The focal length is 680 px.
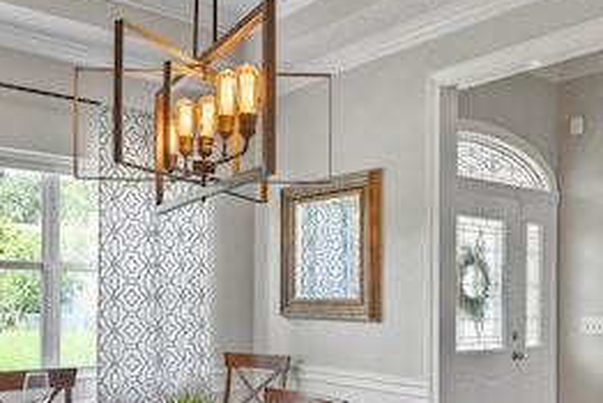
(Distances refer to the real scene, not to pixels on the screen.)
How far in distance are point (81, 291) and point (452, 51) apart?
2.56m

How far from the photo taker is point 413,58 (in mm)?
3949

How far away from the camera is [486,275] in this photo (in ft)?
15.2

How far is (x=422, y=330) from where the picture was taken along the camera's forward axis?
3673mm

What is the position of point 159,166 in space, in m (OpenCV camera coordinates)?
(-0.46, -0.10, 2.26)

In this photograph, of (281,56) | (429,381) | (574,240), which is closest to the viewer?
(429,381)

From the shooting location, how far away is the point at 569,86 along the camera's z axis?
5.35 metres

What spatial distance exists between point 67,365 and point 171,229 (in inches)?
41.2

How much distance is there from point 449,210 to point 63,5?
2346 mm

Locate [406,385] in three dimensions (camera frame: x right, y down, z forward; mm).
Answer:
(579, 1032, 3693)

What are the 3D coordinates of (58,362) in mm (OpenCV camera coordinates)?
(-1464, 979, 3987)

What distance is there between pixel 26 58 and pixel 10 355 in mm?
1711

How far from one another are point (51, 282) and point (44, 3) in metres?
1.55

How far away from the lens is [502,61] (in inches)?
138

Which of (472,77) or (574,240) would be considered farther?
(574,240)

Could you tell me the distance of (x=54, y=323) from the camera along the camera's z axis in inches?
158

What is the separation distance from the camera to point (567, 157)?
529cm

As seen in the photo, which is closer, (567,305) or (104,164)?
(104,164)

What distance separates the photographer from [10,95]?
3957mm

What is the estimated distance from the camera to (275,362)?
4174 mm

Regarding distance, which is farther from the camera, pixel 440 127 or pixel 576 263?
pixel 576 263

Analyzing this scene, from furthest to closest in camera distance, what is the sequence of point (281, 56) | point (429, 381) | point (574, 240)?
point (574, 240), point (281, 56), point (429, 381)

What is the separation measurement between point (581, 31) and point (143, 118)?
99.1 inches
